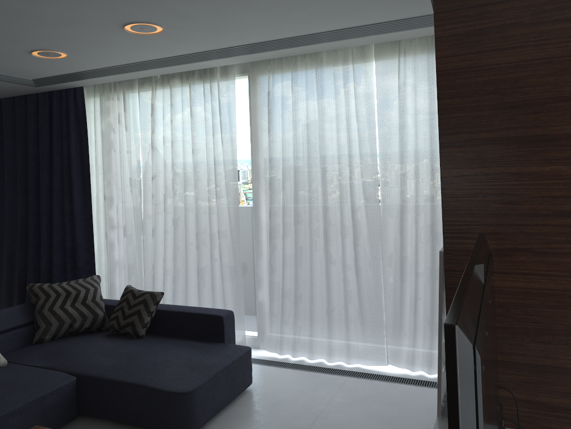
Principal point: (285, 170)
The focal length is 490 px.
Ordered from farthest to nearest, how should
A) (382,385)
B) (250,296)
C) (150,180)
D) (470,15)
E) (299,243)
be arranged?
(150,180), (250,296), (299,243), (382,385), (470,15)

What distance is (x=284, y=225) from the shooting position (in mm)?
4204

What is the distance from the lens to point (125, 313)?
3960 millimetres

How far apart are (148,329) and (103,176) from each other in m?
1.75

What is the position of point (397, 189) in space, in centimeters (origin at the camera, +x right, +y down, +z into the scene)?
(88, 15, 386)

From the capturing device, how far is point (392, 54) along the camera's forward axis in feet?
12.6

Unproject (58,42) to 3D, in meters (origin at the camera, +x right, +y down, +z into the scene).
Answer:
(-1.60, -0.91, 3.48)

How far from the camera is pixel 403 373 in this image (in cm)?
379

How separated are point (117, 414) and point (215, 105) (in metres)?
2.59

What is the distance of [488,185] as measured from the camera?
78.8 inches

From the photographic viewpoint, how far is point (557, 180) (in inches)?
74.9

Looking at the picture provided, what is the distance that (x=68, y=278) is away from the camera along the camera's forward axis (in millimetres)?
5208

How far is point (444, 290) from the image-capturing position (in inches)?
86.1

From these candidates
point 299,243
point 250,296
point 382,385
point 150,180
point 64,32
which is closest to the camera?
point 64,32

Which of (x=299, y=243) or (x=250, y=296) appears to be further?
(x=250, y=296)

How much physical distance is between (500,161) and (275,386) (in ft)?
8.21

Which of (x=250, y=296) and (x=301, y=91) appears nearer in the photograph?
(x=301, y=91)

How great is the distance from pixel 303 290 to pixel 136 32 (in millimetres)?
2409

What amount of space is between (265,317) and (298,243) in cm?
74

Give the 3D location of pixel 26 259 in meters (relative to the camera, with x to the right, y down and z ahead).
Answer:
(-2.89, 0.99, 5.50)

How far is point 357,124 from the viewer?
393 cm

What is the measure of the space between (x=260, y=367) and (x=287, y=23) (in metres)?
2.69

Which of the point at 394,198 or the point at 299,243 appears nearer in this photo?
the point at 394,198
